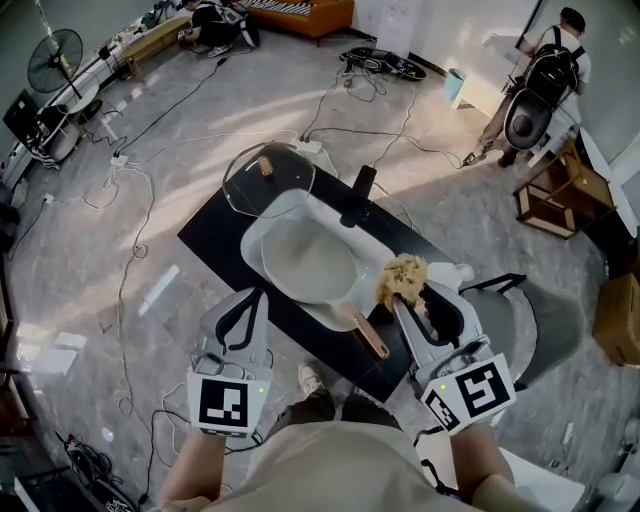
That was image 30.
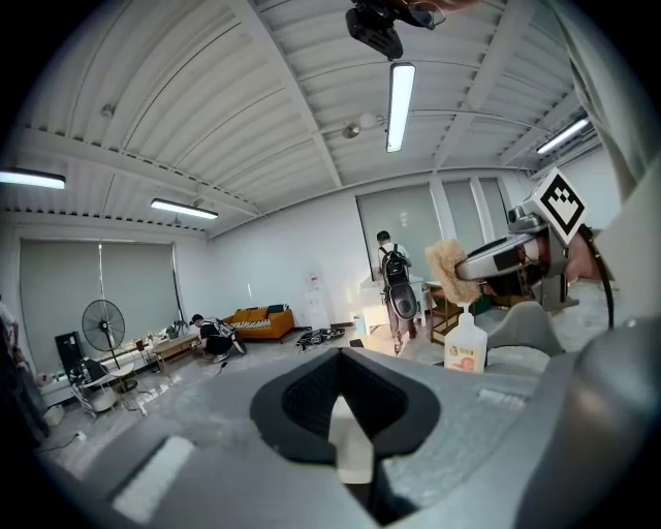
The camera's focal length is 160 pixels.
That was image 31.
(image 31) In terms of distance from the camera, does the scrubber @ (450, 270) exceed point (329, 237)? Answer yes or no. no
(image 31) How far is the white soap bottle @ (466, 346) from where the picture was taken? 0.28 metres, roughly.
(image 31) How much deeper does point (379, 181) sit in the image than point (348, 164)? 0.45 metres farther.
